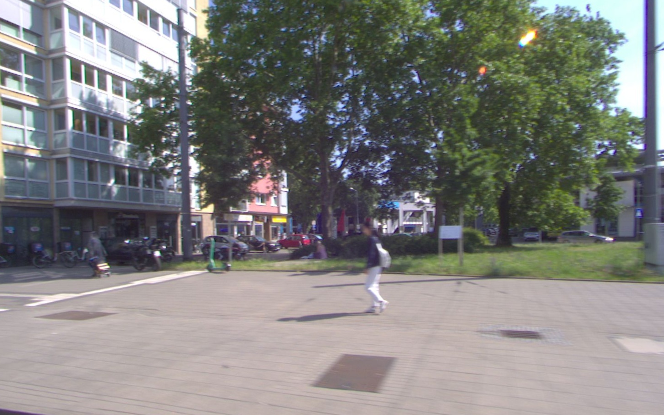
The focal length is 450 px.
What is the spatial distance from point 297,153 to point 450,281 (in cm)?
1328

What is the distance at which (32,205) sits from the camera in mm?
24180

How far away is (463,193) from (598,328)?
8584mm

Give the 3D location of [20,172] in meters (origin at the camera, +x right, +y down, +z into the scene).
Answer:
(-16.73, -1.81, 23.85)

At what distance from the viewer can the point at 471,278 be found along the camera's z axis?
499 inches

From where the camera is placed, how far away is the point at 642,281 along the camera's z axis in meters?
11.5

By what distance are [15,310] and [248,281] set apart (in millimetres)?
5544

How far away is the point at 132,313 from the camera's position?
859cm

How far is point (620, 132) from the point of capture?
31.9 meters

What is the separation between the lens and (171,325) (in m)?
7.25

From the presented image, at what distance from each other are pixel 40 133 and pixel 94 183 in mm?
3706

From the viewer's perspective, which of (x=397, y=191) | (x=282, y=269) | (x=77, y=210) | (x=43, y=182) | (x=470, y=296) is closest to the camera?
(x=470, y=296)

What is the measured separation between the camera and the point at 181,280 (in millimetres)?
13278

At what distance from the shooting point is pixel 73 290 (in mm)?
11862

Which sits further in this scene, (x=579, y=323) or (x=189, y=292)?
(x=189, y=292)

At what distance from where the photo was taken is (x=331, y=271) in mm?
14316

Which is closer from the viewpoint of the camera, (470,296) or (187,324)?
(187,324)

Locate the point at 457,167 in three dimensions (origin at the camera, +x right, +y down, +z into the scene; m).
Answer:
(4.06, -1.23, 14.91)

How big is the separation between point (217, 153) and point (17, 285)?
850 cm

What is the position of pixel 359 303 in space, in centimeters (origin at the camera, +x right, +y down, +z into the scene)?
(57, 189, 910)

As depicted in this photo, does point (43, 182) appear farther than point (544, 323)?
Yes

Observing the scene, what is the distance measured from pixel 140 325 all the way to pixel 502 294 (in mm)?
7495

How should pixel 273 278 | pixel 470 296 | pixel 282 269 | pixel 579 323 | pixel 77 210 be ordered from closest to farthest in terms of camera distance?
1. pixel 579 323
2. pixel 470 296
3. pixel 273 278
4. pixel 282 269
5. pixel 77 210
